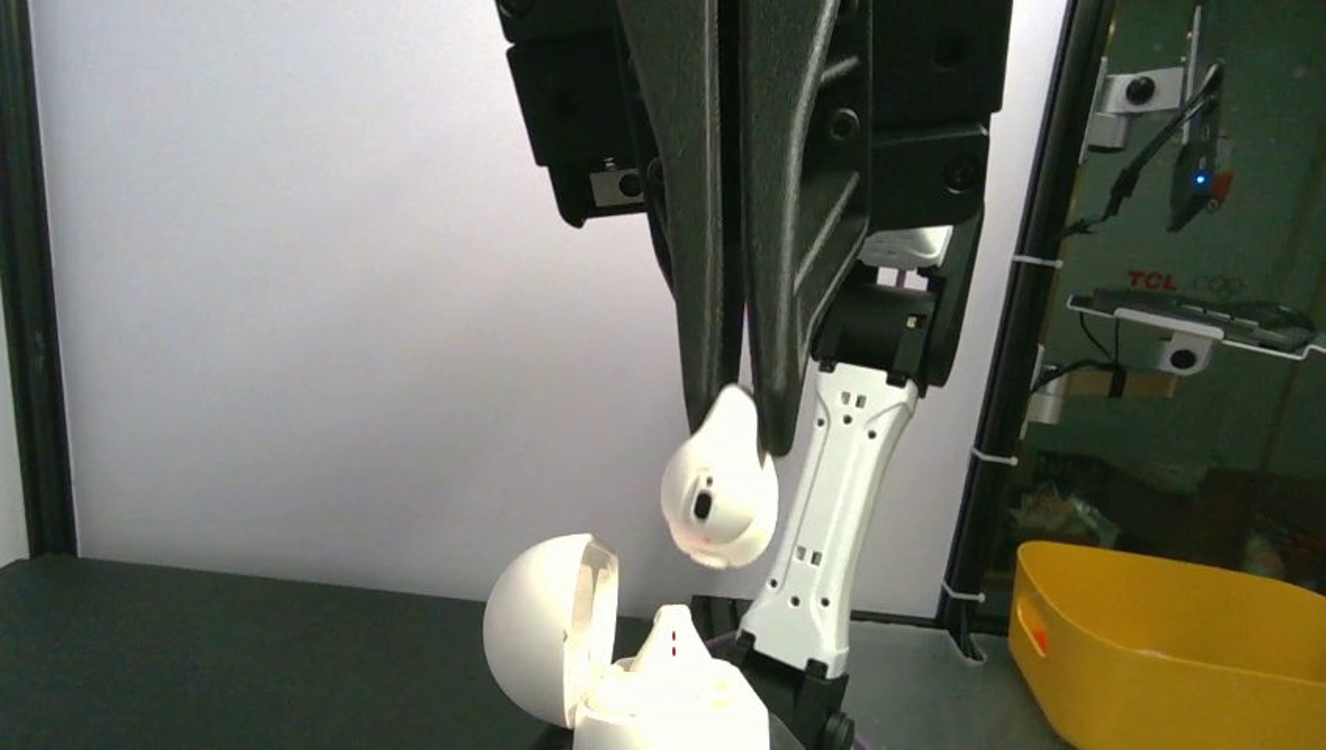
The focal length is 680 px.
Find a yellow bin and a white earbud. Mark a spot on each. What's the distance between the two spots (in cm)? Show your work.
Yellow bin: at (1167, 678), depth ≈ 52.8 cm
White earbud: at (720, 480), depth ≈ 8.2 cm
Offset in the image plane ≈ 44.5 cm
Depth offset = 52.8 − 8.2 = 44.6 cm
Straight-line distance = √(offset in the image plane² + depth offset²) = √(44.5² + 44.6²) = 63.0 cm
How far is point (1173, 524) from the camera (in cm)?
271.8
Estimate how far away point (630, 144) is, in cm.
15.2
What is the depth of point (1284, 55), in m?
2.251
